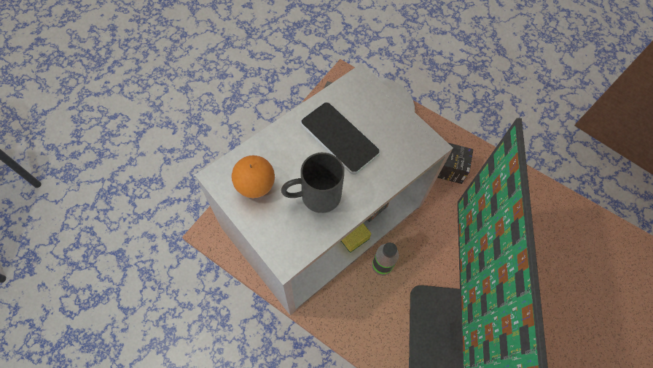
Which of the spot at pixel (177,283) and the bottle at (385,259) is at the greater distance from the camera?
the spot at pixel (177,283)
Judging from the image, how far is the phone at (340,137) from the mug at (319,177)?
9.6 centimeters
What distance separates the phone at (340,137) from the camera?
91.7 centimeters
Of the spot at pixel (584,192) and the mug at (319,177), is the latter farther from the camera?
nope
depth from camera for the spot at pixel (261,284)
108.8 centimeters
